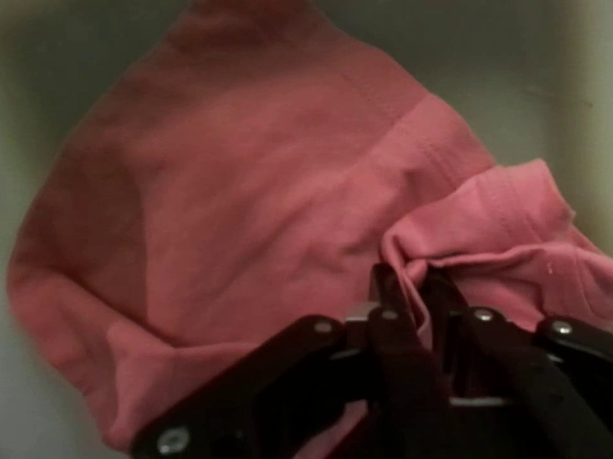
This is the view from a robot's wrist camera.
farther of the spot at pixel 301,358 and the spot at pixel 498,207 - the spot at pixel 498,207
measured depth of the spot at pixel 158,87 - 17.6 cm
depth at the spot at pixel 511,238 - 15.2 cm
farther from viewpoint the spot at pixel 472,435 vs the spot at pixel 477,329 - the spot at pixel 477,329
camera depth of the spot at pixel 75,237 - 18.3 cm
